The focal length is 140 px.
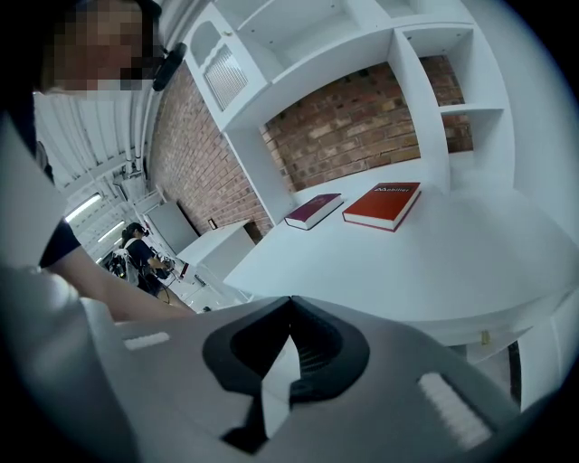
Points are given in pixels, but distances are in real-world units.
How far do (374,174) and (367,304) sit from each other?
54.1 centimetres

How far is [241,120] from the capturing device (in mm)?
463

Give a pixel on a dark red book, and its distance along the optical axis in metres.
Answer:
(313, 211), 0.505 metres

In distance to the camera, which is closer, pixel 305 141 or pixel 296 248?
pixel 296 248

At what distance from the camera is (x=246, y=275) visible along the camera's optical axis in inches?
16.40

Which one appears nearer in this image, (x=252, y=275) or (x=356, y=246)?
(x=356, y=246)

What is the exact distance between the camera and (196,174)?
122.6cm

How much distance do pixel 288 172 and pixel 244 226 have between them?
77.8 centimetres

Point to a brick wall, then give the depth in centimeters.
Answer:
(363,117), 45.9 centimeters

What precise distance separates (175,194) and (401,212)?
8.726ft

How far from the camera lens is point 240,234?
3.656 ft

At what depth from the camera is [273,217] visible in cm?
66.4

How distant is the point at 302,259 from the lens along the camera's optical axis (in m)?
0.367

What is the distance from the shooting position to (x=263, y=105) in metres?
0.419

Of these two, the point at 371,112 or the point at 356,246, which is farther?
the point at 371,112

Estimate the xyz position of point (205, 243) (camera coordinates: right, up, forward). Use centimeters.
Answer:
(-82.8, -13.6, 120.1)

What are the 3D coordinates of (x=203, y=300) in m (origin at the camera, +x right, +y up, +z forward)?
(-1.257, -1.017, 1.630)

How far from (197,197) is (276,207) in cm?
138.1

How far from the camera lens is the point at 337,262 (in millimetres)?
298
